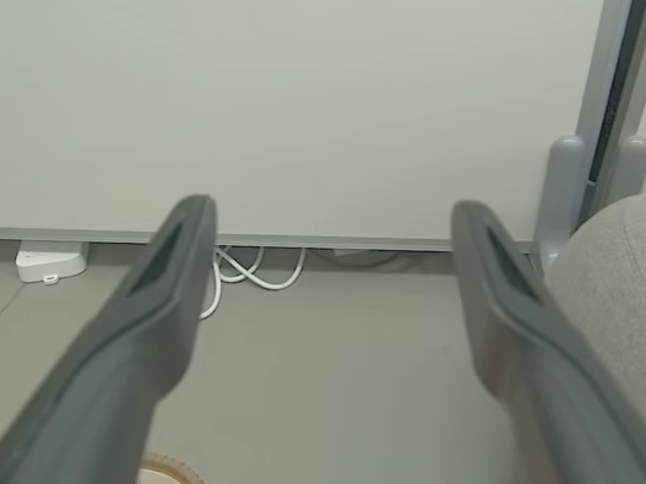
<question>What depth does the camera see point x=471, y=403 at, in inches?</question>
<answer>28.0 inches</answer>
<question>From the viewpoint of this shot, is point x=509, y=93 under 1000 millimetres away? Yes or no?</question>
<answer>yes</answer>
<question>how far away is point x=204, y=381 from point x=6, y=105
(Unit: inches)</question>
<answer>16.7 inches</answer>
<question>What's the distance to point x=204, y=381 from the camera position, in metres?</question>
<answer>0.745 metres</answer>
